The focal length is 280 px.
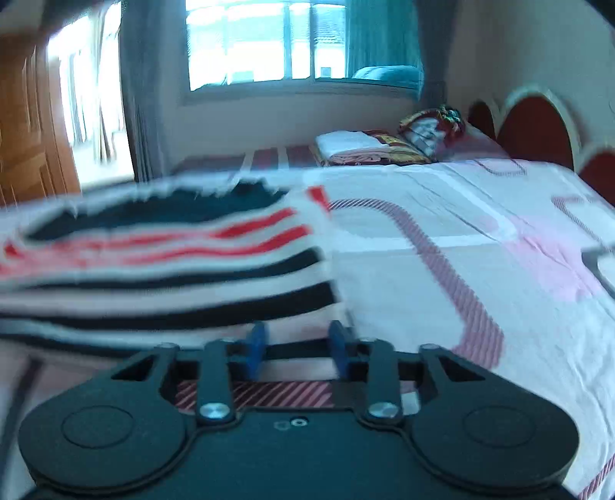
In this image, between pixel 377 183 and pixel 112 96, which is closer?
pixel 377 183

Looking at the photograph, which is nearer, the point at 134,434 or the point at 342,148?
the point at 134,434

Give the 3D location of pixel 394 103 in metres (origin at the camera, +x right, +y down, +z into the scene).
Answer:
(0.659, -1.106, 1.701)

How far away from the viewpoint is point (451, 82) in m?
1.519

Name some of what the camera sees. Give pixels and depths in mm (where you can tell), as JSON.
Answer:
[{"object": "red headboard", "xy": [538, 131]}, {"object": "bed sheet", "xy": [442, 269], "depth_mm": 238}]

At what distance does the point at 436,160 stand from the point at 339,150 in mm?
500

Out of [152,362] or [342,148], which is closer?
[152,362]

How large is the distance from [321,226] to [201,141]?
1.742 meters

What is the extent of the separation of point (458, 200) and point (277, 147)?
64.29 inches

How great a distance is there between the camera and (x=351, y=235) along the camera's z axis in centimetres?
28.9

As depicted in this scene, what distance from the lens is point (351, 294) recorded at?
0.221 m

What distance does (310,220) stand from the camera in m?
0.278

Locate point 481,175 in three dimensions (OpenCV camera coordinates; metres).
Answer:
(0.339, -0.162, 0.442)

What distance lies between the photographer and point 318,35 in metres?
1.499

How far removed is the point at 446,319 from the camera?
0.632ft

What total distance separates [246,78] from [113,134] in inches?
90.77

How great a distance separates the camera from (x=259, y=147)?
1779 millimetres

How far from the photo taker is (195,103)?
61.72 inches
